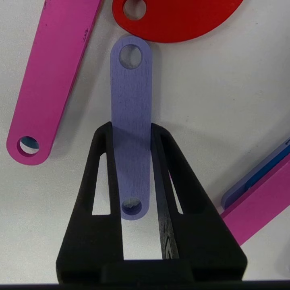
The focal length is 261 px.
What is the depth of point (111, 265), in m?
0.059
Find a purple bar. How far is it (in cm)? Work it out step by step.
Pixel: (131, 100)
Edge pixels: (131, 36), (131, 219)
Apparent span = 219 - 36 = 183 px
Real span: about 8.5 cm
Depth = focal length * real span / apparent span = 261 * 8.5 / 183 = 12.1 cm
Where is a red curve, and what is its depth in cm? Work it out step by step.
Pixel: (176, 20)
Edge pixels: (116, 21), (223, 21)
Apparent span = 223 - 116 = 107 px
Real span: about 4.4 cm
Depth = focal length * real span / apparent span = 261 * 4.4 / 107 = 10.7 cm
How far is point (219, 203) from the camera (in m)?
0.139
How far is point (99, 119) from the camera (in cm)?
12.3
